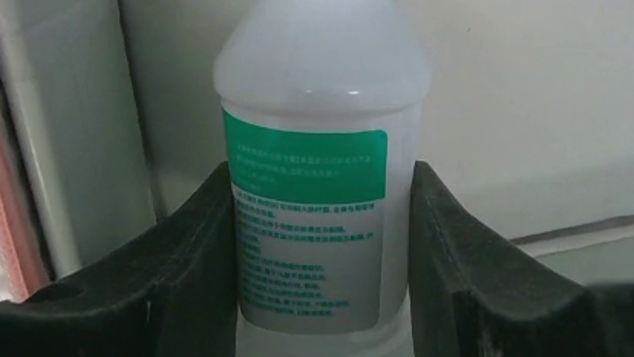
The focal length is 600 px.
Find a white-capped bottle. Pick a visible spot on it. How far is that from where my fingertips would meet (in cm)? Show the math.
Where the fingertips would meet: pixel (330, 176), depth: about 14.9 cm
White-capped bottle: pixel (322, 71), depth: about 11.1 cm
Ahead = object depth - fingertip depth = 11.1 - 14.9 = -3.8 cm
Right of the fingertips: about 0.0 cm
Down from the fingertips: about -2.4 cm
Total distance = sqrt(ahead^2 + right^2 + down^2) = sqrt((-3.8)^2 + 0.0^2 + (-2.4)^2) = 4.5 cm
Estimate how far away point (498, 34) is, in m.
0.190
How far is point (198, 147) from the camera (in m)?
0.187
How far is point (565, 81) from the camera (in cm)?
20.0
